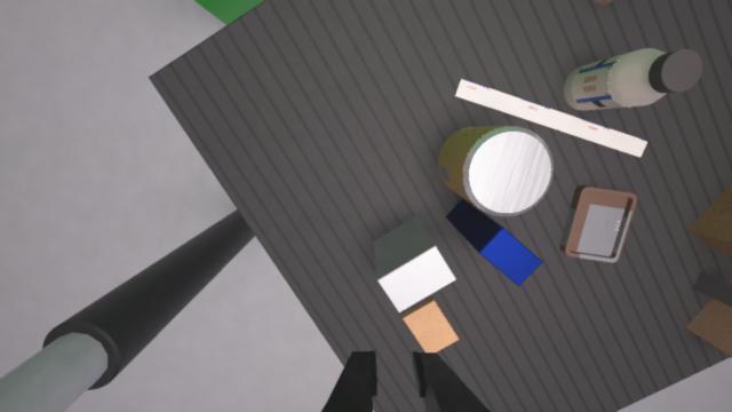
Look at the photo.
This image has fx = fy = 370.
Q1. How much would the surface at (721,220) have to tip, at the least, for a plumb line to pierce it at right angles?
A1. 90°

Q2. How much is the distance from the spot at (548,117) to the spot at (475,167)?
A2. 15.6 centimeters

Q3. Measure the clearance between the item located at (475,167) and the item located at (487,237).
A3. 0.5 centimeters

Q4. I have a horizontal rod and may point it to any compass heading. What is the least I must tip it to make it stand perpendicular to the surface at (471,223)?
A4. 0°

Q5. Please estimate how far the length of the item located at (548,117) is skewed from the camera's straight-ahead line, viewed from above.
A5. 70°

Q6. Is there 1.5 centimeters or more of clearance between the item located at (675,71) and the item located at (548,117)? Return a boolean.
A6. False

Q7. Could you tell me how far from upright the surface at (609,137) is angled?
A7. 90°

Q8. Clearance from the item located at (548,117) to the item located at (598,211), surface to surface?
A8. 3.9 centimeters

